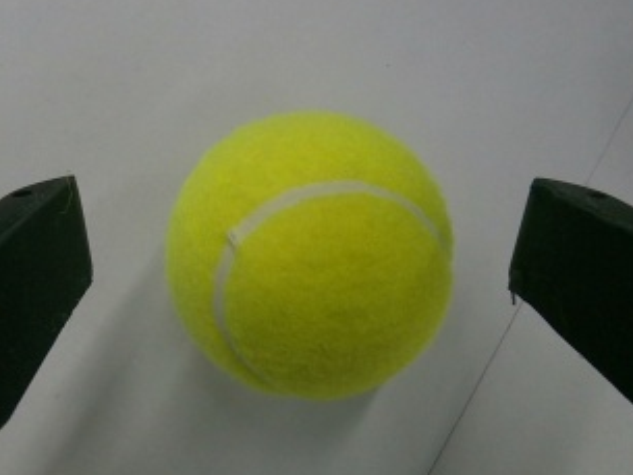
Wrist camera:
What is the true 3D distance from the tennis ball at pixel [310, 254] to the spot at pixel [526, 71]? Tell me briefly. About 14.6 cm, straight-line.
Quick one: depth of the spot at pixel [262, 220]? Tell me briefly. I'd estimate 7.8 cm.
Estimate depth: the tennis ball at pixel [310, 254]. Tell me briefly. The tennis ball at pixel [310, 254] sits about 7.7 cm away.
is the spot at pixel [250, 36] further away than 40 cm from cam no
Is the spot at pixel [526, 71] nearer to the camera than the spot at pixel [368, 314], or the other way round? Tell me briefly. Looks like the spot at pixel [368, 314].
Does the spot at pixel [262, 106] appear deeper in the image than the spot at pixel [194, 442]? yes
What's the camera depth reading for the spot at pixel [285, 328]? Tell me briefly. Looks like 7.9 cm.
